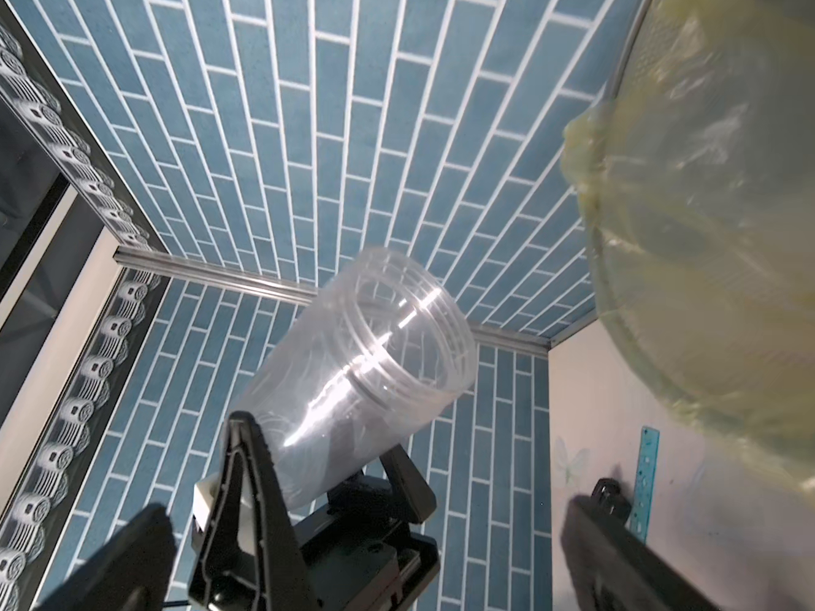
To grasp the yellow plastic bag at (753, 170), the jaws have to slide right.
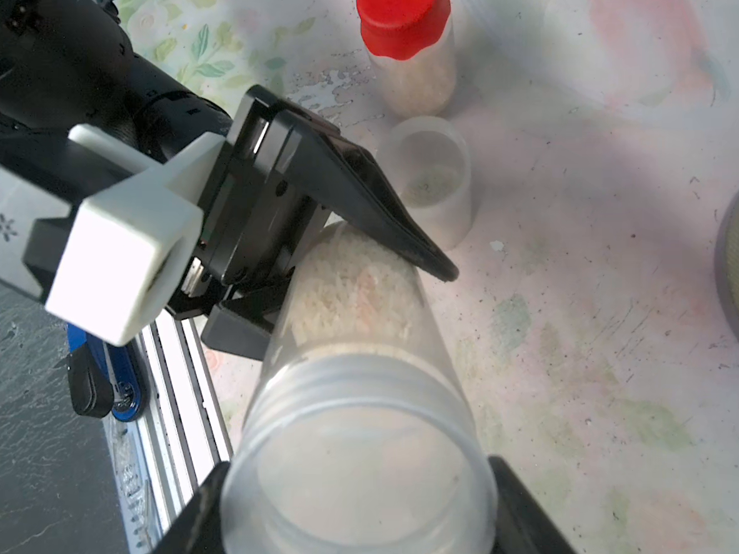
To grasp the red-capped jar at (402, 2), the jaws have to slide right.
